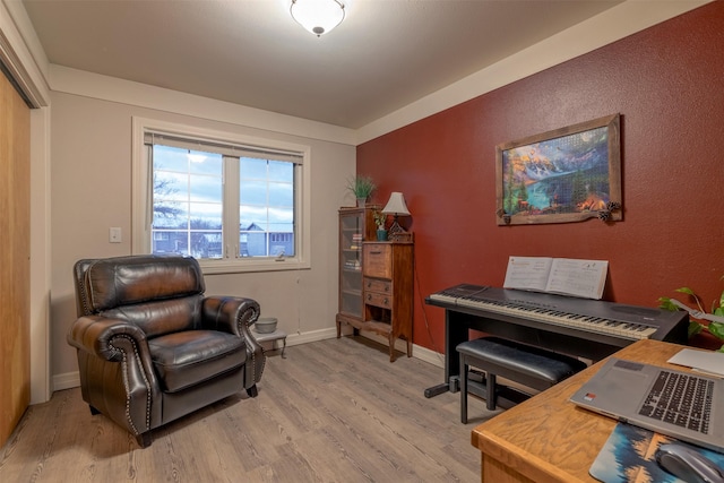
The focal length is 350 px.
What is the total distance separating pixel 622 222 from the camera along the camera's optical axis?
2016 millimetres

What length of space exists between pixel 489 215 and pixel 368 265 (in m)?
1.29

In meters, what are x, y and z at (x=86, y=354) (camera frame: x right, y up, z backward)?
(-1.70, -0.70, -2.15)

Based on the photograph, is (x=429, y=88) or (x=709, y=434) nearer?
(x=709, y=434)

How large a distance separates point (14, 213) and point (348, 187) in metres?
2.86

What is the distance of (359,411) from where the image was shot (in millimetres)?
2297

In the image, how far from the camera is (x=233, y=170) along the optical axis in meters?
3.47

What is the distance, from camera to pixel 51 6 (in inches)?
77.4

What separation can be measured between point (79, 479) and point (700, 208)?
330 centimetres

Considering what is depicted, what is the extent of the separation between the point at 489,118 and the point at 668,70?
107 centimetres

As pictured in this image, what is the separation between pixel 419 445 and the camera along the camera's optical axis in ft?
6.29

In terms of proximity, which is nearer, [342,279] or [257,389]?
[257,389]

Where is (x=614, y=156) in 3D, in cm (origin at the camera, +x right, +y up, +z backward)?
(146, 49, -202)

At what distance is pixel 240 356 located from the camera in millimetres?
2338

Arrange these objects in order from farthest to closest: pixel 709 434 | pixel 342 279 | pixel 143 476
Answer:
1. pixel 342 279
2. pixel 143 476
3. pixel 709 434

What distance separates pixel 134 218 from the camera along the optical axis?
2.89 meters

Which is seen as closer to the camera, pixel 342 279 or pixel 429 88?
pixel 429 88

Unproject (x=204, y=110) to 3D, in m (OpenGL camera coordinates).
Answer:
(-1.46, 1.21, -3.22)

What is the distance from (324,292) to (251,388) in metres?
1.59

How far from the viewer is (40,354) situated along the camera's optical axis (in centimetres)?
246

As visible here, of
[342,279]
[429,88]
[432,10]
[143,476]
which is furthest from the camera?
[342,279]

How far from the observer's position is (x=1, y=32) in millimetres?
1666

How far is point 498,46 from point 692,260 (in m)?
1.74
